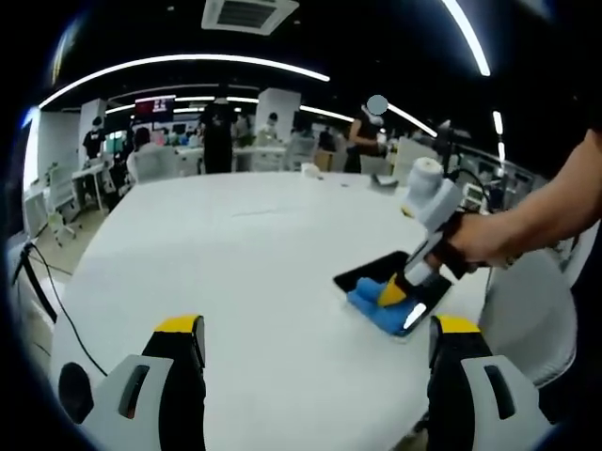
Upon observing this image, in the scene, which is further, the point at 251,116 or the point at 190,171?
the point at 251,116

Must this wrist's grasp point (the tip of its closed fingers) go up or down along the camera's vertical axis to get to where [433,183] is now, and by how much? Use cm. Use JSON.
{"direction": "up", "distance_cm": 10.0}

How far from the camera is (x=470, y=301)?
0.956 ft

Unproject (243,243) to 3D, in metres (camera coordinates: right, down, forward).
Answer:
(-0.142, 0.031, 0.403)

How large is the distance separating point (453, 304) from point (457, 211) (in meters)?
0.209

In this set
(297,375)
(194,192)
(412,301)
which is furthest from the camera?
(194,192)

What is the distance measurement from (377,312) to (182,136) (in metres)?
5.639

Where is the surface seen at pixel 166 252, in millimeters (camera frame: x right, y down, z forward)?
(-293, 47, 326)

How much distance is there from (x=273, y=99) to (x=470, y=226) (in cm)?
569.3

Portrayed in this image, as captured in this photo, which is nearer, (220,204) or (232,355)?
(232,355)

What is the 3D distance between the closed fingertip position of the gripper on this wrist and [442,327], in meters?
0.086

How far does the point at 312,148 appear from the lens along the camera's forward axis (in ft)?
10.085

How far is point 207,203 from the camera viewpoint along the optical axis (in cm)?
59.4

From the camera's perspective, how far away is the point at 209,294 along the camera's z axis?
260 mm

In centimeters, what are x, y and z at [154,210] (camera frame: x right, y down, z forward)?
(-49.5, -5.7, 49.0)

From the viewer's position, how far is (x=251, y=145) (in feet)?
10.550

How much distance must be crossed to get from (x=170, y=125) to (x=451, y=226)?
5.723m

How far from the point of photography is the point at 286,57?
2948mm

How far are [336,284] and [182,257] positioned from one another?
0.944 feet

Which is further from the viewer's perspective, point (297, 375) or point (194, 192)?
point (194, 192)

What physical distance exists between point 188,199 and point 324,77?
14.264ft

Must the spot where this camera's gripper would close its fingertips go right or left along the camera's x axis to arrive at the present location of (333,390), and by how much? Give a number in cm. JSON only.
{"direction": "right", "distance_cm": 2.6}

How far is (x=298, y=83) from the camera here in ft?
14.297

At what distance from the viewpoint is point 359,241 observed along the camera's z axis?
47.8 centimetres

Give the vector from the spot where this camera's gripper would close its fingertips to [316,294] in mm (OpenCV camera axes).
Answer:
(11, 51, 173)

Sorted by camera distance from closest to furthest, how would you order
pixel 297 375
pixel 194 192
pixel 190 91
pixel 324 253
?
pixel 297 375
pixel 324 253
pixel 194 192
pixel 190 91

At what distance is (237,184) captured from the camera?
835 mm
